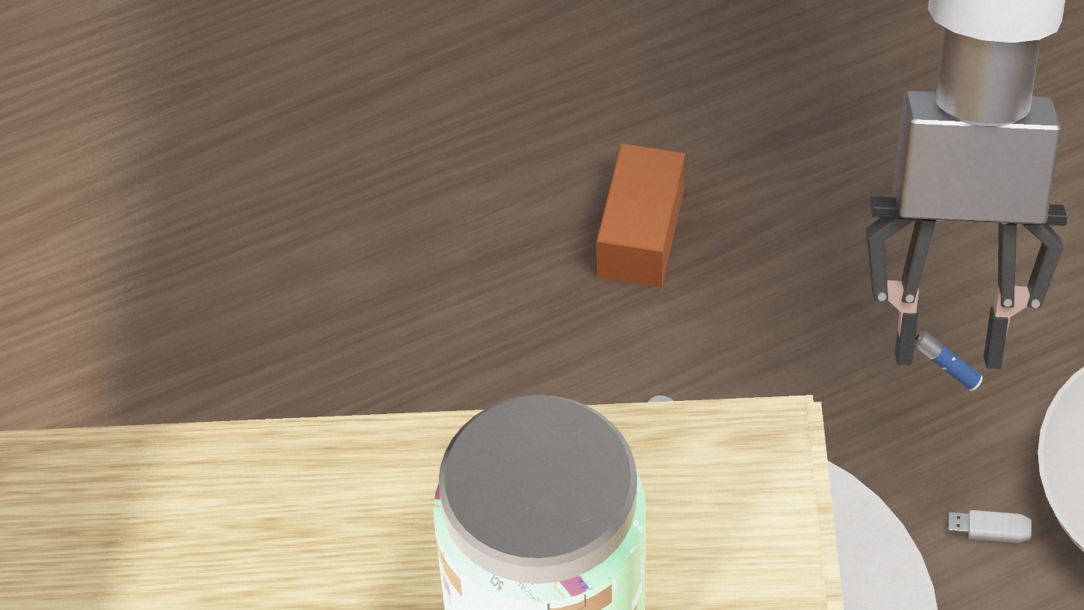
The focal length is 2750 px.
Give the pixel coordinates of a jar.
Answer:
(540,511)

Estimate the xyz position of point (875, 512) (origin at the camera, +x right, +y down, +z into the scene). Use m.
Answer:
(0.193, 0.121, 1.592)

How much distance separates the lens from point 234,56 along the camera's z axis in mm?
1816

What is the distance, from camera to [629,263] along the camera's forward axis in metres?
1.69

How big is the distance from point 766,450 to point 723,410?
0.077 ft

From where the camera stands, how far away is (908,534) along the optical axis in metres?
1.58

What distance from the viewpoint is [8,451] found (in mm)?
1032

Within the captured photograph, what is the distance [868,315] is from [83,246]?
494 millimetres

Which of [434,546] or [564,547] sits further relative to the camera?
[434,546]

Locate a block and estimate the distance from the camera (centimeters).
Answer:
[640,215], 168.5 centimeters

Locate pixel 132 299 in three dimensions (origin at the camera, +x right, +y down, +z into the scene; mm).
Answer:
(-255, -3, 1709)

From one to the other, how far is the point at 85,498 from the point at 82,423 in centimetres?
64.9

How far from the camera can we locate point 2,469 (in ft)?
3.37

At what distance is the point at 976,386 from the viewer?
1507 mm

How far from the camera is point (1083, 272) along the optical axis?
1.70 meters

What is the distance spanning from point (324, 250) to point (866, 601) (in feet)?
1.35

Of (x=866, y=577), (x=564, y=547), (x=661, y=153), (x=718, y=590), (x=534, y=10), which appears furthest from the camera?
(x=534, y=10)

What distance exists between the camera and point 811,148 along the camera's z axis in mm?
1761

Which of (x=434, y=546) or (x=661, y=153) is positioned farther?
(x=661, y=153)
